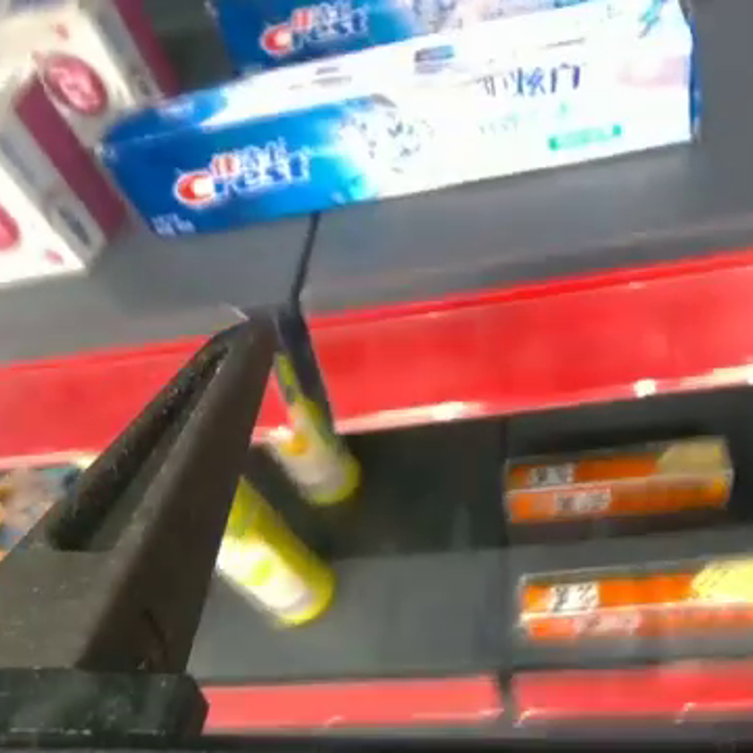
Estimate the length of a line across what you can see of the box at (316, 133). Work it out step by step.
Actual size ~ 19.8 cm
Edges: (113, 173), (690, 61)
Size in pixels = sqrt((690 - 113)**2 + (173 - 61)**2) = 588 px
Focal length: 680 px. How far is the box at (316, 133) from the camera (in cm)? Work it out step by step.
Distance = focal length * actual size / size in pixels = 680 * 19.8 / 588 = 22.9 cm
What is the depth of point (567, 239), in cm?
20.9
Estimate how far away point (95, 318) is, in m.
0.233
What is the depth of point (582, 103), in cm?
22.1
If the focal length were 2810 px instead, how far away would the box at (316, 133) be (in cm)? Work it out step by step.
Distance = focal length * actual size / size in pixels = 2810 * 19.8 / 588 = 94.6 cm
